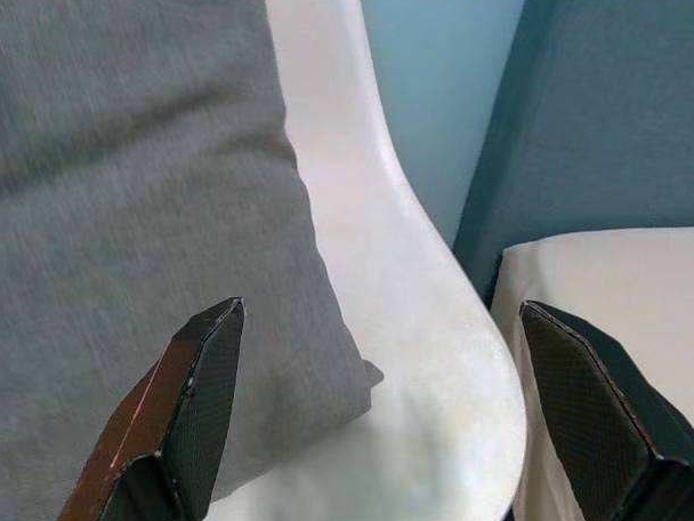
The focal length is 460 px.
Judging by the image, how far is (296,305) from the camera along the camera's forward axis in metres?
0.242

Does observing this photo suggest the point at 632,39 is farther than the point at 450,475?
Yes

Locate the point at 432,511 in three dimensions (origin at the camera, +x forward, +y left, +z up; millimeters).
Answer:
(233, -43, -126)

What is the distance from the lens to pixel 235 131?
0.216 m

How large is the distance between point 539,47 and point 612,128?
0.116 m

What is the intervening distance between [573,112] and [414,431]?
34.8 cm

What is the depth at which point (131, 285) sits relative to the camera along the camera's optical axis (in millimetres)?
188

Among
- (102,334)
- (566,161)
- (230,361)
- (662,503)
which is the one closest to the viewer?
(662,503)

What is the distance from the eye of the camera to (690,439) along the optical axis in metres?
0.069

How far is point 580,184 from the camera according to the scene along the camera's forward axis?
1.609ft

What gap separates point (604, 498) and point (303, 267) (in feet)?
0.600

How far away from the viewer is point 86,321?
0.181 metres

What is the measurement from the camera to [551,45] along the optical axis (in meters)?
0.403

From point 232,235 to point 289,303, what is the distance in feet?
0.157

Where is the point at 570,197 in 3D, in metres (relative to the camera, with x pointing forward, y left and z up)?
(0.501, -0.243, 0.069)

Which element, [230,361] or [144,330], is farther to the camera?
[144,330]

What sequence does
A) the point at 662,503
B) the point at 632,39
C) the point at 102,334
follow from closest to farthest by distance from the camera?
the point at 662,503, the point at 102,334, the point at 632,39

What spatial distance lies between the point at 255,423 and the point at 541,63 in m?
0.387

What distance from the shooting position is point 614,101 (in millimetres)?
432

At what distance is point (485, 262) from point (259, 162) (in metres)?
0.400

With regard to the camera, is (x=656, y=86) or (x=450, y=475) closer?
(x=450, y=475)

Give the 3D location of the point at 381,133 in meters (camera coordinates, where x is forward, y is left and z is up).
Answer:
(0.462, -0.035, 0.128)

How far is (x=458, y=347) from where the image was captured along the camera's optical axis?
311 millimetres
